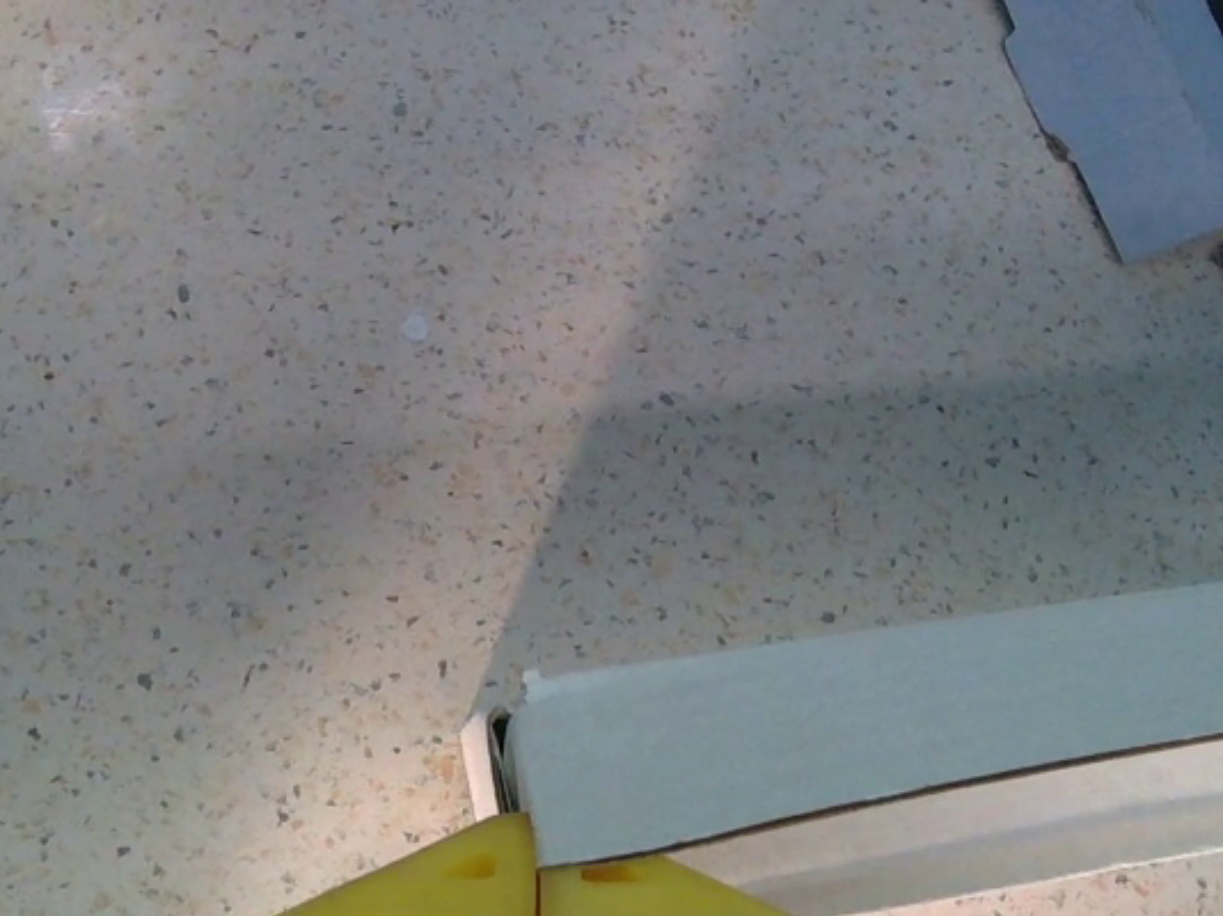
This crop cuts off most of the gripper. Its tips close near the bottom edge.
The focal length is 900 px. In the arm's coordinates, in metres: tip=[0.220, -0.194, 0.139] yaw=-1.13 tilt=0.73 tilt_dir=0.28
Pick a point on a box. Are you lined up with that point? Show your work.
Box: pixel (894, 722)
Going straight down, the gripper lands at: (463, 818)
Offset right in the picture ~ 0.041 m
Offset up in the picture ~ 0.016 m
Picture right, in the arm's axes = (cos(yaw), sin(yaw)) = (cos(-1.13), sin(-1.13)) = (0.427, -0.904)
Picture up, in the arm's axes = (-sin(yaw), cos(yaw)) = (0.904, 0.427)
Move = offset right * picture right + offset up * picture up = 0.041 * (0.427, -0.904) + 0.016 * (0.904, 0.427) = (0.032, -0.030) m
New position = tip + move = (0.220, -0.194) + (0.032, -0.030) = (0.252, -0.224) m
Length of the move = sqrt(0.032**2 + (-0.030)**2) = 0.044 m
Lined up (within 0.02 m)? 0.044 >= 0.02, so no
